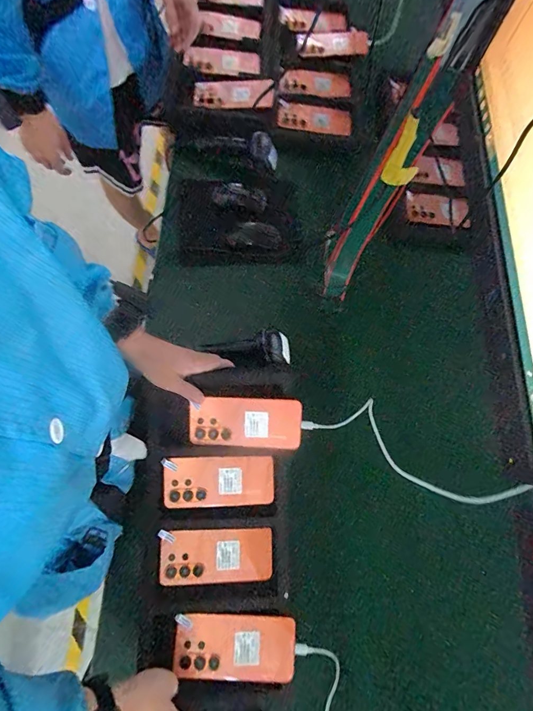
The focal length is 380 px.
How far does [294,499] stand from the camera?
0.58 metres

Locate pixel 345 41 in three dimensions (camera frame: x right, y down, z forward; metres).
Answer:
(0.191, -0.761, 0.907)

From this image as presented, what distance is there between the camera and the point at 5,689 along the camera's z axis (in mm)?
345

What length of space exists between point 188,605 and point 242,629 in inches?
3.33

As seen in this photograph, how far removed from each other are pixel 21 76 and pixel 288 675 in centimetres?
101.3

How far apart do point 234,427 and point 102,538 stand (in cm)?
22.0

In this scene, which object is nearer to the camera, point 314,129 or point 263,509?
point 263,509

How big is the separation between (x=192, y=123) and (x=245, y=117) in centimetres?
11.8

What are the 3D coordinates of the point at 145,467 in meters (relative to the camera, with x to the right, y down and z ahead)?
(-0.184, 0.171, 0.571)

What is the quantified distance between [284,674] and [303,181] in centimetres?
85.7

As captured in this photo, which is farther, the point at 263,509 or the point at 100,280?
the point at 263,509

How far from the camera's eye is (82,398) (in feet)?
1.11

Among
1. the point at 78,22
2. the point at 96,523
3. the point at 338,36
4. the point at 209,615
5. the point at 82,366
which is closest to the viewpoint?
the point at 82,366

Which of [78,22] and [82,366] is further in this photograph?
[78,22]

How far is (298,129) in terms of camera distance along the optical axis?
2.760 ft

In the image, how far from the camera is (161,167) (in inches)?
60.81

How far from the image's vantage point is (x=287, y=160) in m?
0.80

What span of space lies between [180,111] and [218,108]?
88mm

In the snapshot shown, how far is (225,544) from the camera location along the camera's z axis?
1.894ft

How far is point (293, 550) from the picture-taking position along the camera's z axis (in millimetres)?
576

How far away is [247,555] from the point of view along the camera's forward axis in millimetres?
578

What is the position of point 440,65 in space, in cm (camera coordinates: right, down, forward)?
(18.6, -31.0, 40.0)

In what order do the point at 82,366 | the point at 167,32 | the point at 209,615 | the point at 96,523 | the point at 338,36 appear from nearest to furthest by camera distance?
the point at 82,366 < the point at 96,523 < the point at 209,615 < the point at 167,32 < the point at 338,36
